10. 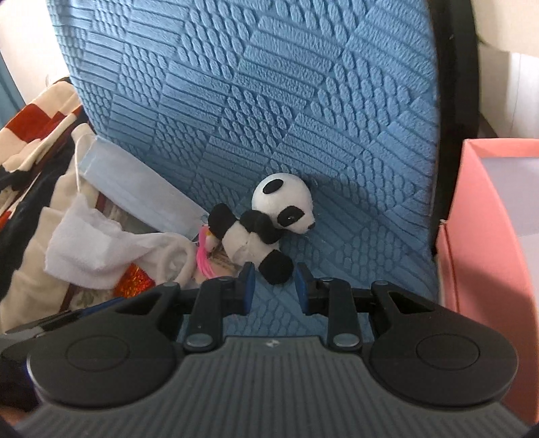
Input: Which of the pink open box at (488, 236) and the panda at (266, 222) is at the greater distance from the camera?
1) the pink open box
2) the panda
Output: 2
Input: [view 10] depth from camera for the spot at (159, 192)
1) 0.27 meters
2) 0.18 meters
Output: 1
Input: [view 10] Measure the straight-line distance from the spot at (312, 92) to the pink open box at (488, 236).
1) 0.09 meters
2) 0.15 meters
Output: 2
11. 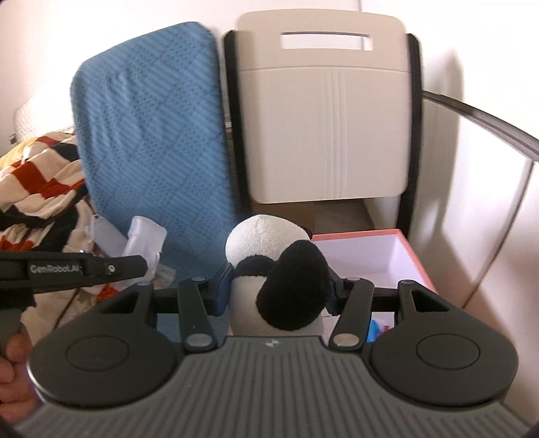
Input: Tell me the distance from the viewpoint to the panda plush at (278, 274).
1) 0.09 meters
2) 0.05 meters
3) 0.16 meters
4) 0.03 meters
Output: 1
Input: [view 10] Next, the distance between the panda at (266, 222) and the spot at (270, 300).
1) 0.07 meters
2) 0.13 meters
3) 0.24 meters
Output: 1
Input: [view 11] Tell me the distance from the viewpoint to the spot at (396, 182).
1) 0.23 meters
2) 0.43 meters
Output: 2
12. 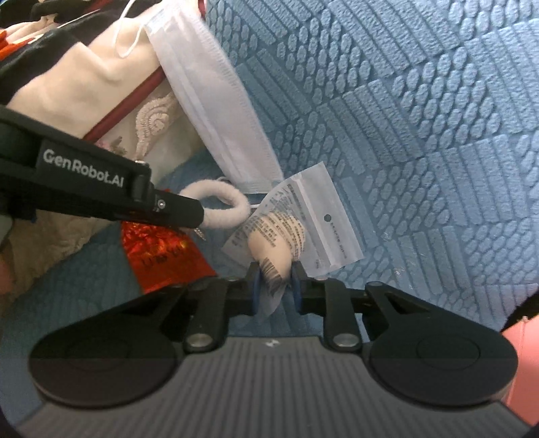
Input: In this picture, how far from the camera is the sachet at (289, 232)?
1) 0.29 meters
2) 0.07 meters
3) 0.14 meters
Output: 3
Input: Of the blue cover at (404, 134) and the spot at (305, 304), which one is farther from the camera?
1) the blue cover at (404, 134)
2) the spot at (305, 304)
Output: 1
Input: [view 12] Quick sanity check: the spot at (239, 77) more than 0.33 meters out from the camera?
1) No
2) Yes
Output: 1
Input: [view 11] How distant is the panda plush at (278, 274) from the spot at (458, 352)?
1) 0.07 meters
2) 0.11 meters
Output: 1
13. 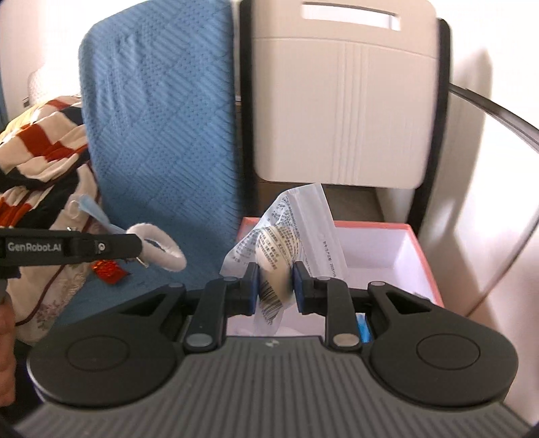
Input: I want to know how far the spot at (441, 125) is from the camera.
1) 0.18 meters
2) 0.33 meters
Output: 2
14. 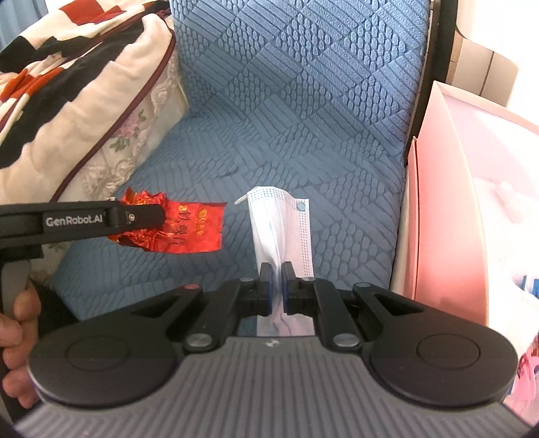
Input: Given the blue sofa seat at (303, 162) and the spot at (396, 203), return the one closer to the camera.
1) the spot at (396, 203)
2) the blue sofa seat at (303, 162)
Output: 1
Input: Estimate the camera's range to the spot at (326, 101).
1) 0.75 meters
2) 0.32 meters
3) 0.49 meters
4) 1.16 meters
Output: 2
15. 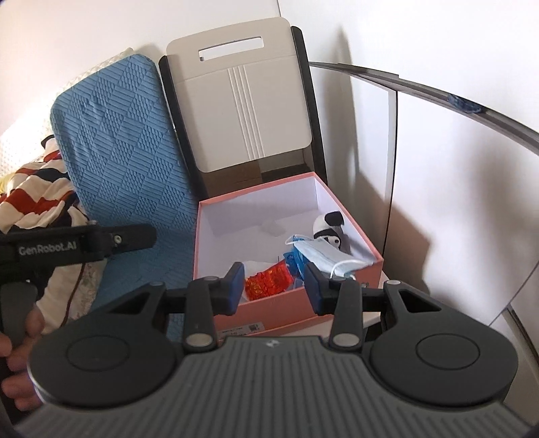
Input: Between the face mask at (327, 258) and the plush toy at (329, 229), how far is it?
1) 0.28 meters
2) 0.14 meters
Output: 2
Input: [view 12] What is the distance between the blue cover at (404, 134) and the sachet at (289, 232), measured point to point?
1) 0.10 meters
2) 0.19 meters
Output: 1
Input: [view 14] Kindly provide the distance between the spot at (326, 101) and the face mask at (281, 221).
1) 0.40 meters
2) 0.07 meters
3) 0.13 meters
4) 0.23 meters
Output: 4
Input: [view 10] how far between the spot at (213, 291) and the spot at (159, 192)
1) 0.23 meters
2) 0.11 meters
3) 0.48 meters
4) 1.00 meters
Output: 1
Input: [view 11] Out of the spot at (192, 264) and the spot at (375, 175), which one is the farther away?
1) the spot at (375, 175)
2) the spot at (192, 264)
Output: 2
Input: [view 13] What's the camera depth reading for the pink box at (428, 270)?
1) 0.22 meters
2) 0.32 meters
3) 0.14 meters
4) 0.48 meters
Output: 2
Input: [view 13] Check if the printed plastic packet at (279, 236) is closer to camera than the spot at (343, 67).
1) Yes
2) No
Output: 1
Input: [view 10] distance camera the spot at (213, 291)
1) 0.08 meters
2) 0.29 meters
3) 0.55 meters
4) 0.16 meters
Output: 1
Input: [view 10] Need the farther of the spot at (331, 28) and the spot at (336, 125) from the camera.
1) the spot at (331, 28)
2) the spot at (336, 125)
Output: 2
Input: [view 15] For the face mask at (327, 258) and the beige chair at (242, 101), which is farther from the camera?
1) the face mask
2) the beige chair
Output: 2
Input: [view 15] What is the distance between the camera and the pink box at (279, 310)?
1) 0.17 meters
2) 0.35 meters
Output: 2
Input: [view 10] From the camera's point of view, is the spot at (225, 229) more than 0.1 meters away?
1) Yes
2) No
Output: 1
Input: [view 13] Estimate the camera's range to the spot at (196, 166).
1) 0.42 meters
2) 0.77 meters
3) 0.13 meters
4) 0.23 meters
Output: 1
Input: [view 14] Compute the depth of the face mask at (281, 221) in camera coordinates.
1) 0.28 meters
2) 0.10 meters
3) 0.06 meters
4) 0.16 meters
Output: 4
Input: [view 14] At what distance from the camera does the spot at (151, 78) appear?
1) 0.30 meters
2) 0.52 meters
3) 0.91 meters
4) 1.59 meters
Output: 1
